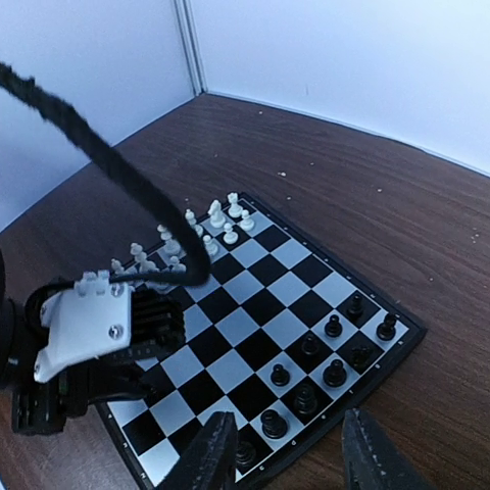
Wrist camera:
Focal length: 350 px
To grasp the board at column 274, row 290, the jaws have to slide left.
In this image, the depth of the black pawn at column 274, row 426 is roughly 23.9 cm.
Looking down the gripper's axis, the fingertips are behind the board at column 274, row 290 by 22.8 cm.
The black pawn at column 274, row 426 is positioned to the gripper's left.
